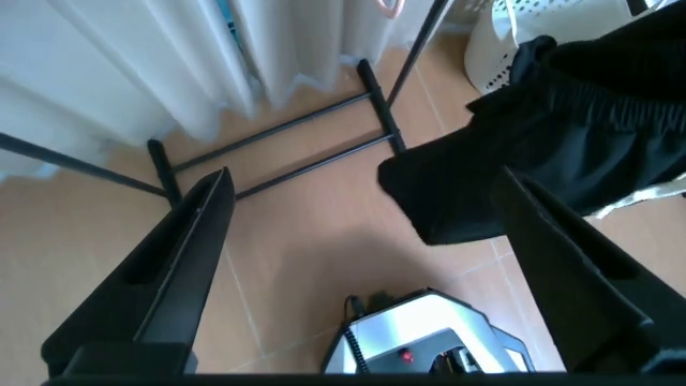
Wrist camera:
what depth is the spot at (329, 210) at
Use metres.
Approximately 1.134 m.
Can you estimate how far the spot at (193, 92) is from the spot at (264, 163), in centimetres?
They're about 30.5 cm apart.
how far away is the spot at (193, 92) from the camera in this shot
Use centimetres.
It's 94.3 cm away.
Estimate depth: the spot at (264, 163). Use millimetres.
1147 mm or so.
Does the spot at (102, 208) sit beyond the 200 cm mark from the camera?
no
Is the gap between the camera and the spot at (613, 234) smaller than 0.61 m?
no
